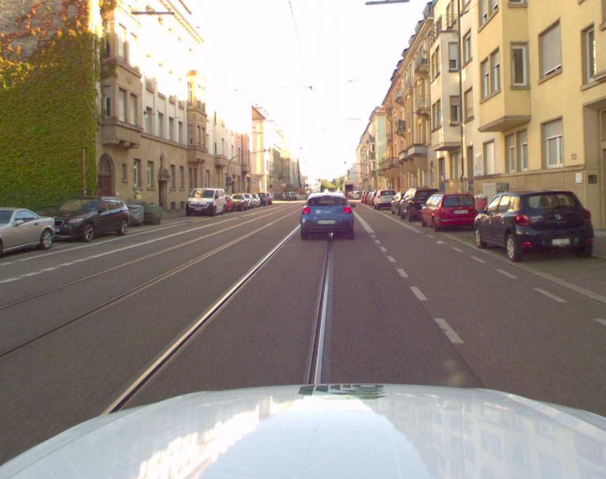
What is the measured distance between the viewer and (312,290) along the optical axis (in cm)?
811

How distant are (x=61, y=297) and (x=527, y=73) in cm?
1776

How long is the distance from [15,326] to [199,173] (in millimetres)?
42355

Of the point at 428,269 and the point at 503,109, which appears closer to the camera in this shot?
the point at 428,269

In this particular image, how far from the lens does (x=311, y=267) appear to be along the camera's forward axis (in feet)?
34.2

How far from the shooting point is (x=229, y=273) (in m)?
10.1

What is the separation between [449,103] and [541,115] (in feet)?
40.9

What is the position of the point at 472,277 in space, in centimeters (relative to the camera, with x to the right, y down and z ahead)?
(303, 63, 914)

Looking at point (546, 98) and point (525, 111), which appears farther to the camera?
point (525, 111)

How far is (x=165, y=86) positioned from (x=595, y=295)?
36.1 meters

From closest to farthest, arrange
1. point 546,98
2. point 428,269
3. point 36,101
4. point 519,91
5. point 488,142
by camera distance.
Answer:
point 428,269 → point 546,98 → point 519,91 → point 488,142 → point 36,101

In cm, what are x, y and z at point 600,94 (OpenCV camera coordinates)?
(842, -404, 1384)

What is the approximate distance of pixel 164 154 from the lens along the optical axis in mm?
38211

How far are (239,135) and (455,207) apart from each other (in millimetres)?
52150

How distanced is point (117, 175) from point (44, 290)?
22690 millimetres

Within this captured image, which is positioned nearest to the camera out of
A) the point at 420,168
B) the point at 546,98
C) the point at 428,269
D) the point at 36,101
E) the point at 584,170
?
the point at 428,269

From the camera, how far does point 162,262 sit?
11906mm

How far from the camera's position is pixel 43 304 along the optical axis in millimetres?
7776

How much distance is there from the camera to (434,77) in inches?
1294

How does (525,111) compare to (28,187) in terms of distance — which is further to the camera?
(28,187)

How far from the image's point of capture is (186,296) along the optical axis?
790cm

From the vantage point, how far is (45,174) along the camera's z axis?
89.1 feet

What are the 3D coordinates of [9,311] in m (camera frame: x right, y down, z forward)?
(-3.86, 0.91, 7.31)
